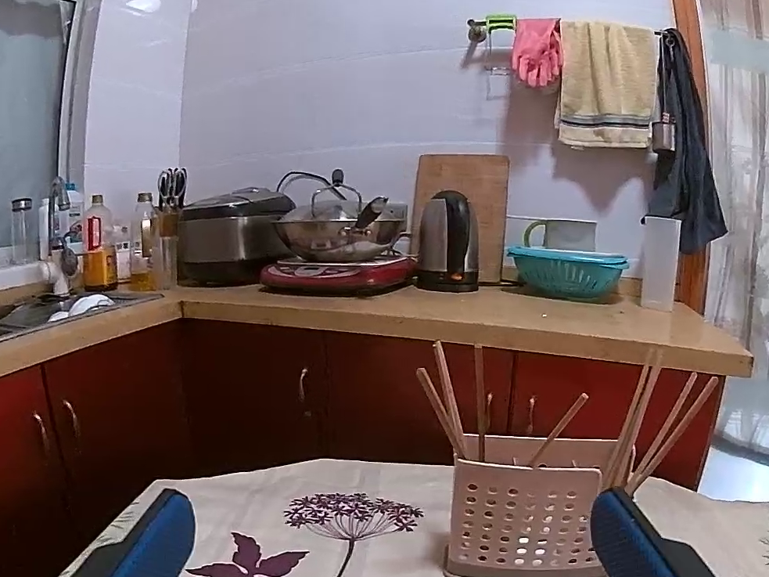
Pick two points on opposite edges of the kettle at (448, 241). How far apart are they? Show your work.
Real size ≈ 13.8 cm
Opposite edges: (418, 241), (478, 241)
Size in pixels = 478 - 418 = 60 px
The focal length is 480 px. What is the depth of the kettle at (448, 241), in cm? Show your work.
Depth = focal length · real size / size in pixels = 480 · 13.8 / 60 = 110.4 cm
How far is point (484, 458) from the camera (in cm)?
47.4
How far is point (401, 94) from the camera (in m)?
1.263
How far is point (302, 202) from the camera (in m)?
1.449
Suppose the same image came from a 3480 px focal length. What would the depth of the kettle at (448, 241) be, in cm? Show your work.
Depth = focal length · real size / size in pixels = 3480 · 13.8 / 60 = 800.4 cm
